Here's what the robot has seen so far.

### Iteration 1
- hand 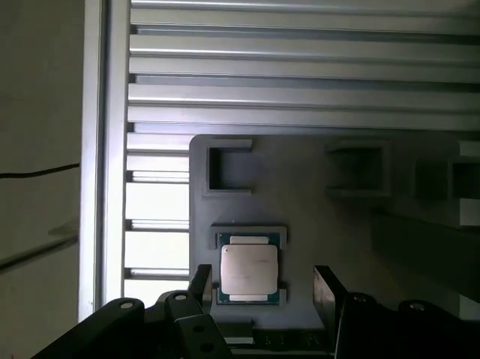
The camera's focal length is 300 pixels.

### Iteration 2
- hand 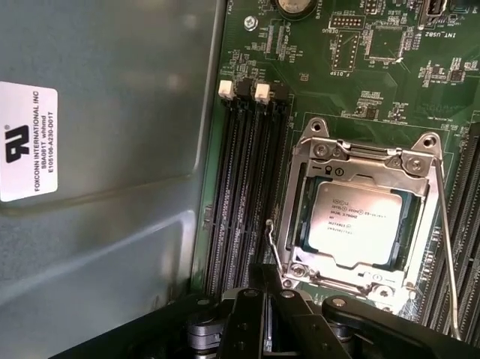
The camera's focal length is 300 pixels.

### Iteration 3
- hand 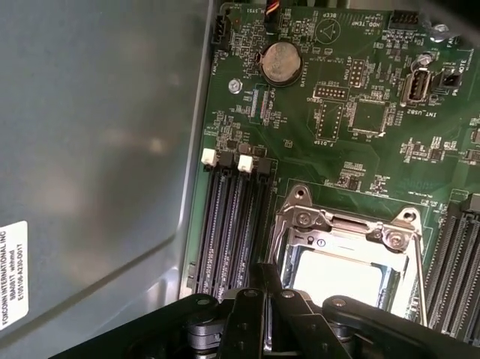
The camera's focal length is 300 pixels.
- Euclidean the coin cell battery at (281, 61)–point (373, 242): 10.3 centimeters
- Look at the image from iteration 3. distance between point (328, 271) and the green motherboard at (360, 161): 6.0 centimeters
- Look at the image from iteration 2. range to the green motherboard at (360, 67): 15.2 centimeters
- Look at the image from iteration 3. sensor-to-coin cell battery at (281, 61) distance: 15.1 centimeters
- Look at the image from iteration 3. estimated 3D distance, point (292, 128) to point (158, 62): 7.5 centimeters
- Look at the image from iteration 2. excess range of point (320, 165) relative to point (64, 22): 7.5 centimeters
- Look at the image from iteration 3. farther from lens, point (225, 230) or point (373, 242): point (225, 230)
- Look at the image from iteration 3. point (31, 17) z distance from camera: 7.1 centimeters
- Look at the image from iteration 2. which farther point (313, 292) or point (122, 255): point (313, 292)
